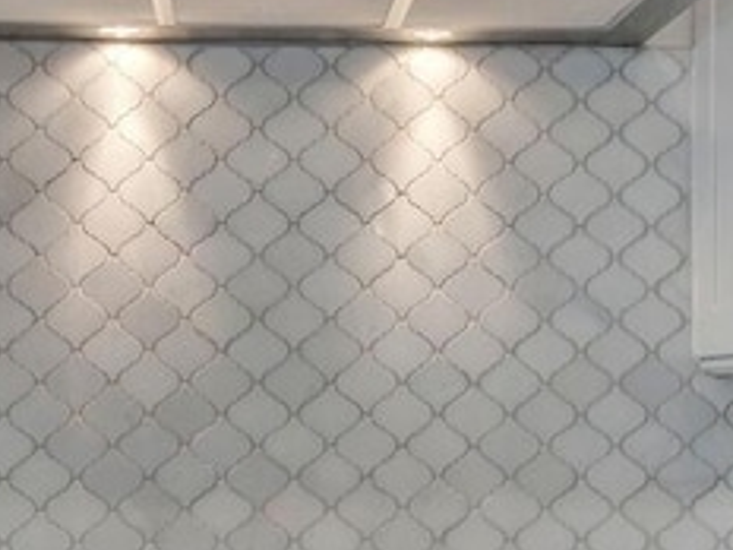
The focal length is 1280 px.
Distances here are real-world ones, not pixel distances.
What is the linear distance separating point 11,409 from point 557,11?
83 cm

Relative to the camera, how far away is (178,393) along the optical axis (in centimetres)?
164

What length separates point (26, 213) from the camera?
1.64m

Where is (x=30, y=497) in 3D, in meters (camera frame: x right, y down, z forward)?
(-0.43, 0.29, 1.60)

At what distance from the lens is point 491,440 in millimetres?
1676

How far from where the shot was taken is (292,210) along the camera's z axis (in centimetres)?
168

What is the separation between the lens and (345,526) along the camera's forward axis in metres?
1.64

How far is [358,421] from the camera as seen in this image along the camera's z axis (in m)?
1.66

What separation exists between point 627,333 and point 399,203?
0.34 metres

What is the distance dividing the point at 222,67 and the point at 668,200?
61 cm

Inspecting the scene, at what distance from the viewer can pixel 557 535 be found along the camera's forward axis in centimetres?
167

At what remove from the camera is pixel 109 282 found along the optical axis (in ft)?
5.38

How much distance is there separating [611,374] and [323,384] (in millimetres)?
376

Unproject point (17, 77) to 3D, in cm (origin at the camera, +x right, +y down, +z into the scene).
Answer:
(-45, -25, 165)

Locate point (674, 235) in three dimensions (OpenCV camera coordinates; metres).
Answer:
(0.40, -0.05, 1.73)

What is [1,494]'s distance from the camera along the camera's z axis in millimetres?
1600

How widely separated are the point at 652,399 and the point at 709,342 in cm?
10

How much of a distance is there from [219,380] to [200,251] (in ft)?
0.55
